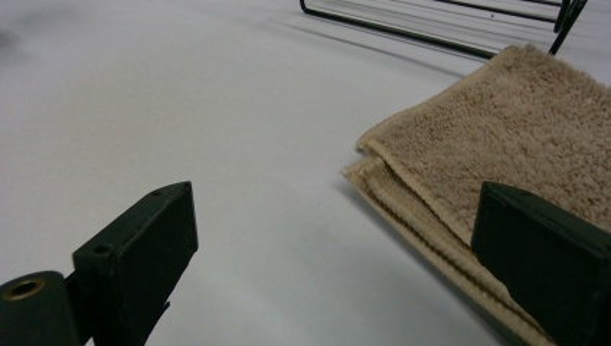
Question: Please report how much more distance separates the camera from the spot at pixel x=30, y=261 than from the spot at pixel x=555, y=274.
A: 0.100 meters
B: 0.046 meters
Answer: A

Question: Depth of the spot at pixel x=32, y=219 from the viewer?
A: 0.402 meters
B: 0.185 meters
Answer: B

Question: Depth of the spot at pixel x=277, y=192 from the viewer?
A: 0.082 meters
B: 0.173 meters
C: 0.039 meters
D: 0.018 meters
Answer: B

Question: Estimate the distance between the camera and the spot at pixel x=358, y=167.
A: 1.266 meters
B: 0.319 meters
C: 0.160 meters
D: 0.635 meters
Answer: C

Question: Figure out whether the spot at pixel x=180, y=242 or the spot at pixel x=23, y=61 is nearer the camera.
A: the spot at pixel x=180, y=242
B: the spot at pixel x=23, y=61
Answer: A

